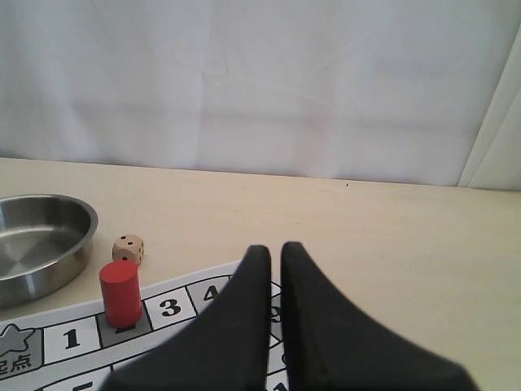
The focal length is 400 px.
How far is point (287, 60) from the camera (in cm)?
65.4
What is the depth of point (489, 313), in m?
0.435
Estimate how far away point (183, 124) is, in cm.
70.8
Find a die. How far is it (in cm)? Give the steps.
Location: (129, 248)
Endpoints: (114, 245), (143, 251)
Span in pixels = √((143 - 114)² + (251 - 245)²) = 30 px
True span ≈ 3.4 cm
Distance from the camera = focal length · true span / span in pixels = 400 · 3.4 / 30 = 45.3 cm
